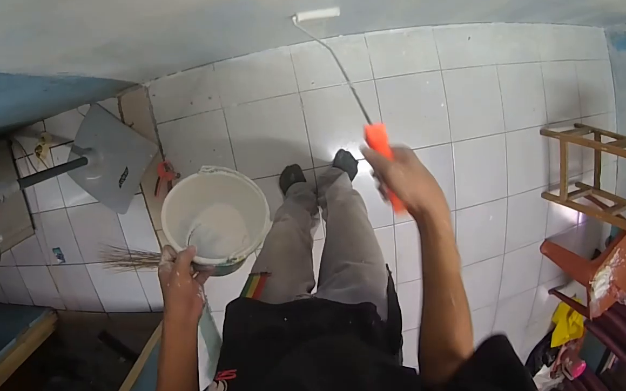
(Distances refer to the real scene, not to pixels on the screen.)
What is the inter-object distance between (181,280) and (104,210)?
994 mm

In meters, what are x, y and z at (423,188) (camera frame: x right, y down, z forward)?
(0.141, -0.007, 0.407)

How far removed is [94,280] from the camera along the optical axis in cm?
126.0

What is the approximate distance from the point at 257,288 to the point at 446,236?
32.2cm

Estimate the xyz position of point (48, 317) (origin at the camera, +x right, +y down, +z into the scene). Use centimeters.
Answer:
(-135.1, 69.2, 125.8)

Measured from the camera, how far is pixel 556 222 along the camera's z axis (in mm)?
1376

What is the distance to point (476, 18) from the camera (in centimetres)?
103.7

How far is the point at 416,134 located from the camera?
48.02 inches

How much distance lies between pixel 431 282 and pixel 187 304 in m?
0.338

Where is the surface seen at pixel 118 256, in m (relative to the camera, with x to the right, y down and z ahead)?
(-0.829, 0.283, 1.251)

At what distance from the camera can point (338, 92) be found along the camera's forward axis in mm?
1178

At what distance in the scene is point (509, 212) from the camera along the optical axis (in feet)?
4.362

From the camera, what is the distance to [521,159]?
49.21 inches

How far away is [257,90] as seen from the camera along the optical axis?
1154 millimetres

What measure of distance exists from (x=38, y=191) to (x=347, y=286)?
55.73 inches

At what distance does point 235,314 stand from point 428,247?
31.0 cm

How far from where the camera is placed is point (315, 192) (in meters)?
1.237
